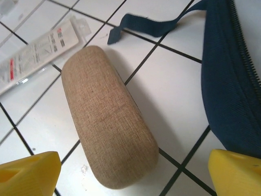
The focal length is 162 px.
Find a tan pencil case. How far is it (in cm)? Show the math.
Pixel: (108, 118)
Edges: (77, 132), (134, 101)
Apparent size = √((134 - 77)² + (132 - 101)²) = 65 px
Physical size ≈ 6.0 cm
Distance = focal length × physical size / apparent size = 162 × 6.0 / 65 = 15.0 cm
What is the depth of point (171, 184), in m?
0.135
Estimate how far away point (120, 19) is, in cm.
23.8
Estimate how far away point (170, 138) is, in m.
0.150
